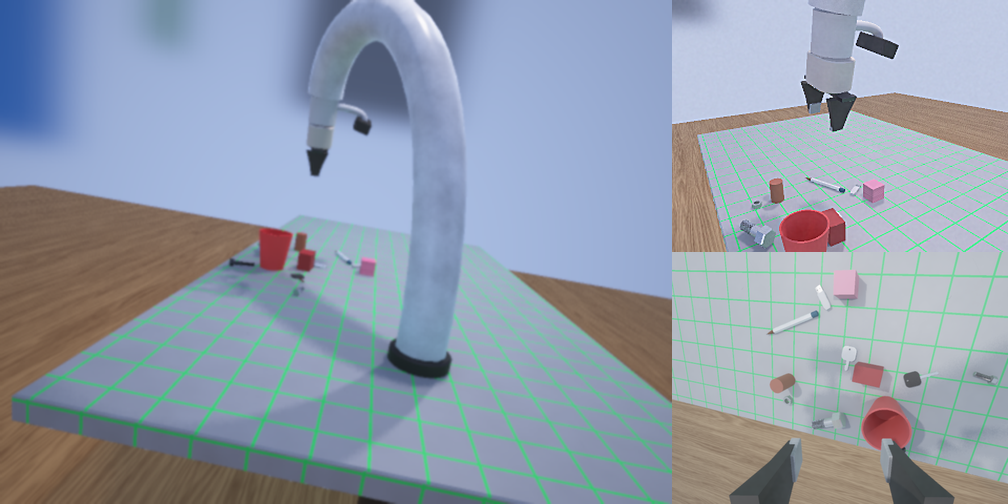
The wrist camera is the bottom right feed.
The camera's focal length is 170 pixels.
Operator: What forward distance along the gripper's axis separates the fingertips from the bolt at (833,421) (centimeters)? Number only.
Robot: 20.6
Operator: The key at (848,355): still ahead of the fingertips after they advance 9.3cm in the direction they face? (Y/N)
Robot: Y
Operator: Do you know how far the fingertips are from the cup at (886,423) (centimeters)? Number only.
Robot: 23.4
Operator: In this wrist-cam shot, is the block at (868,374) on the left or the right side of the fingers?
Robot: right
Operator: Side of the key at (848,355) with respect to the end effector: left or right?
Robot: right
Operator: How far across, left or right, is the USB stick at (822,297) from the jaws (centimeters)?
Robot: left: 3.5
